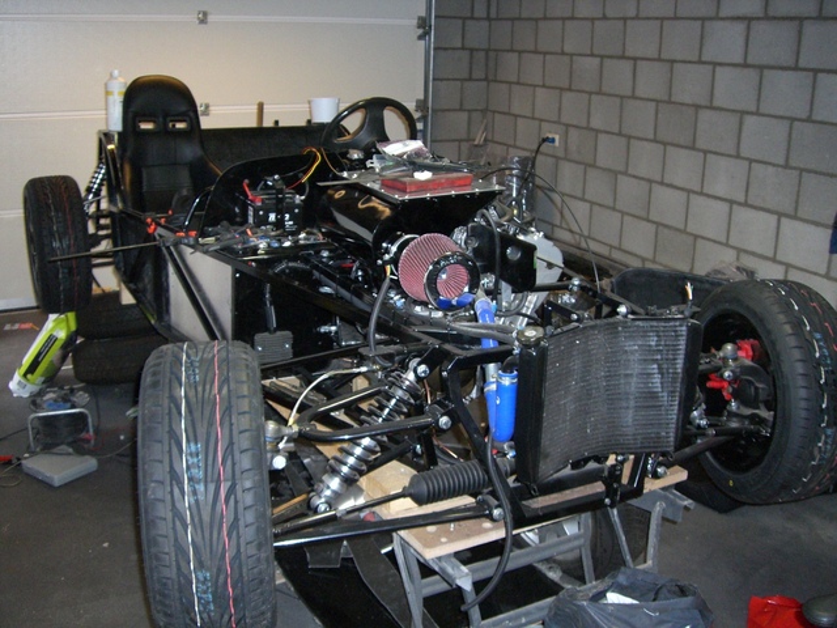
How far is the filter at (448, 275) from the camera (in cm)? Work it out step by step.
Opposite edges: (396, 272), (469, 272)
Real size ~ 15.7 cm
Size in pixels = 469 - 396 = 73 px
Focal length ~ 920 px
Distance from the camera = focal length * real size / size in pixels = 920 * 15.7 / 73 = 197.9 cm
